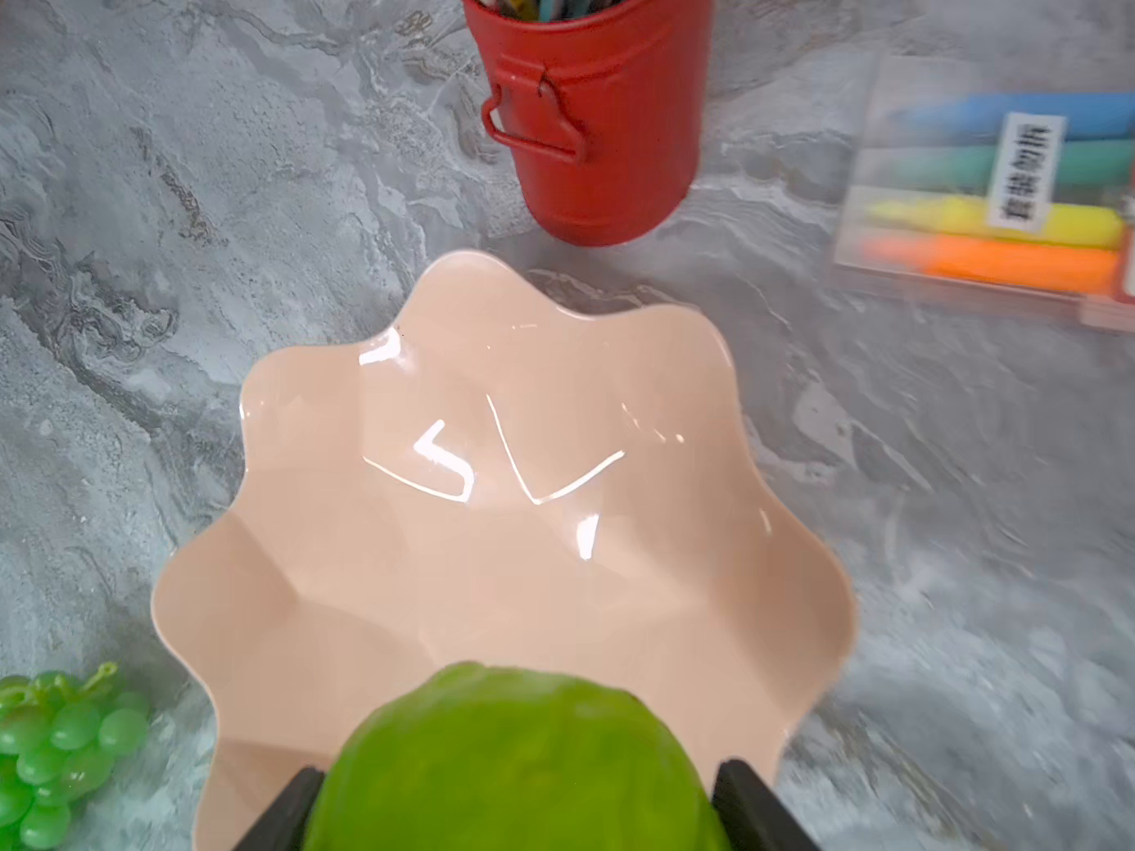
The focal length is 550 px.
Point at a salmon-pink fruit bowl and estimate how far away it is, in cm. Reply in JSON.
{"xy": [503, 500], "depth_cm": 25.7}
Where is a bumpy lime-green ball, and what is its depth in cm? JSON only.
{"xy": [519, 848], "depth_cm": 6.7}
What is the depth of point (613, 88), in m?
0.194
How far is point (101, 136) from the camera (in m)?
0.391
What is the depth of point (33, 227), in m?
0.392
